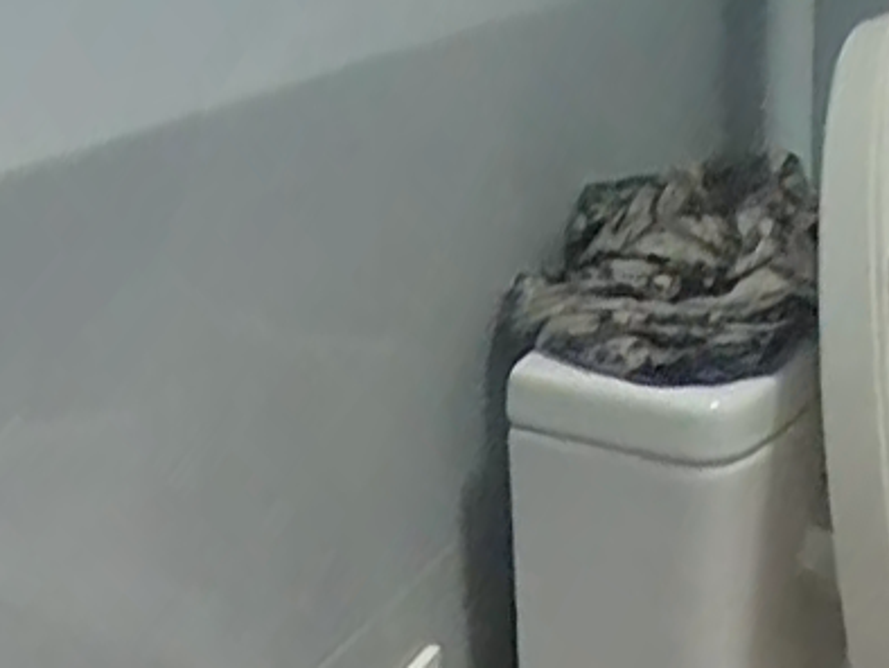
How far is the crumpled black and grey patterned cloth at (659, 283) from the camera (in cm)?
75.3
